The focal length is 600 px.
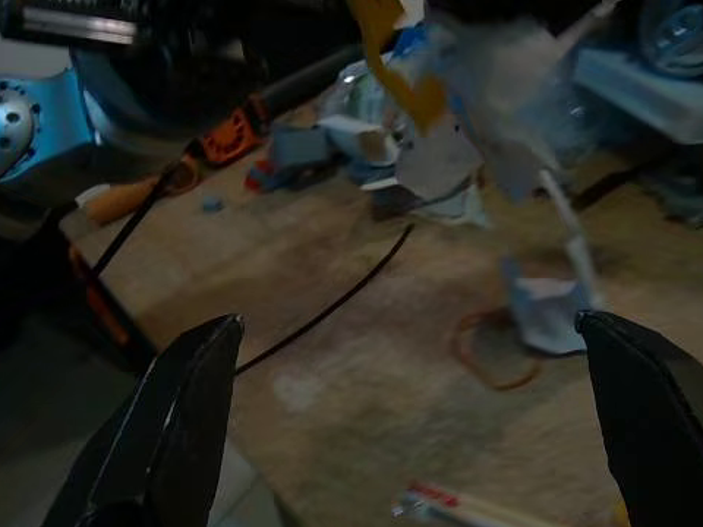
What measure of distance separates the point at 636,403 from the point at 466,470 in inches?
6.06

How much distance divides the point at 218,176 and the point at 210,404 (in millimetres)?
524

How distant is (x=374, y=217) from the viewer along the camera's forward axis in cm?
42.8

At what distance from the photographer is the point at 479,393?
260mm

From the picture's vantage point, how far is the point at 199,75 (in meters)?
0.19

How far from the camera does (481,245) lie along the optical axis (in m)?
0.36

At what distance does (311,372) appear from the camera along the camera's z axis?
310mm

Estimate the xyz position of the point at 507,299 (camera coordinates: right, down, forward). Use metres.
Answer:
(0.079, 0.018, 0.305)

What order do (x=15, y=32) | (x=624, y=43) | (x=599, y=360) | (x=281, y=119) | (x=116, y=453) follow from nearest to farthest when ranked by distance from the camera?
1. (x=116, y=453)
2. (x=599, y=360)
3. (x=15, y=32)
4. (x=624, y=43)
5. (x=281, y=119)

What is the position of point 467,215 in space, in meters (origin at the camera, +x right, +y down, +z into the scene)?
(0.075, -0.031, 0.389)

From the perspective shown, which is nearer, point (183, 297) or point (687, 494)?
point (687, 494)

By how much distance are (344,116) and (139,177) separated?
0.30m

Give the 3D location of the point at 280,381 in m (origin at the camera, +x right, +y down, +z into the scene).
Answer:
(-0.037, 0.060, 0.310)

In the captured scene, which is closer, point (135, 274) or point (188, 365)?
point (188, 365)

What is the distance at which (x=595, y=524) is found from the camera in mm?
197

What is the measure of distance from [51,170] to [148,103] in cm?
7.3

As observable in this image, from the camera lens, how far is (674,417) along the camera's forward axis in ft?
0.25

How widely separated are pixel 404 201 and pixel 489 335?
0.546 ft

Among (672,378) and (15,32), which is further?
(15,32)

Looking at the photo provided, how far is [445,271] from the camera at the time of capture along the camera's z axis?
0.35m

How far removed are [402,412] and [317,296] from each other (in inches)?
4.65

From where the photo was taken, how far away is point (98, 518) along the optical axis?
0.210 feet

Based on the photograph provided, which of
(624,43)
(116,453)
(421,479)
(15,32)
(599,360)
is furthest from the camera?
(624,43)
